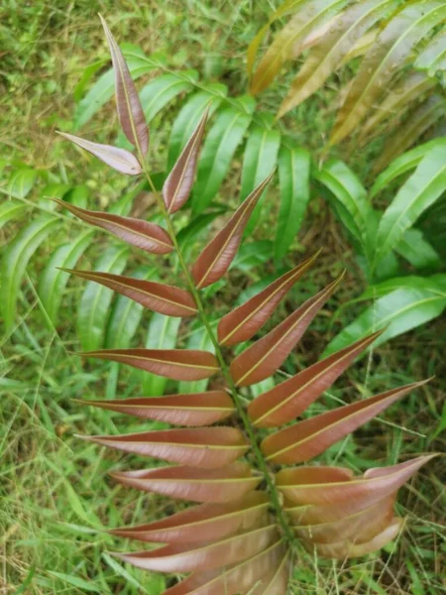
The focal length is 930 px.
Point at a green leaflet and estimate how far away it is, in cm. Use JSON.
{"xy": [220, 151], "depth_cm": 72.0}
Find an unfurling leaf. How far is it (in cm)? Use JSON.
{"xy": [183, 445], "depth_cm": 61.3}
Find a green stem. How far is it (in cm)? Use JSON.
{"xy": [225, 368], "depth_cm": 62.5}
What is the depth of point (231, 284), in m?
0.939
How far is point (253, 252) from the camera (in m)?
0.817
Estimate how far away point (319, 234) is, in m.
0.929
